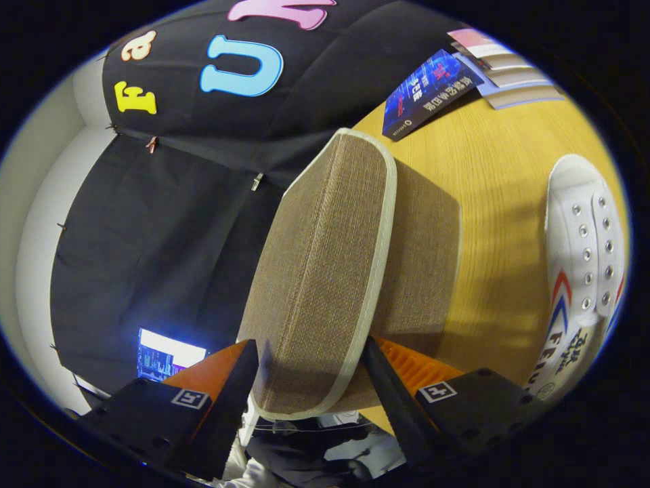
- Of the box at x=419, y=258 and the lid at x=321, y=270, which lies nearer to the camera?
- The lid.
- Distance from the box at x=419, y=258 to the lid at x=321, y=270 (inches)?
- Around 4.0 in.
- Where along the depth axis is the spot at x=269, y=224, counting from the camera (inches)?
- Around 43.0 in.
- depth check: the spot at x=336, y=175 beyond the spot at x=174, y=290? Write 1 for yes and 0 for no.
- 0
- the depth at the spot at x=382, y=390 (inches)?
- Around 3.5 in.
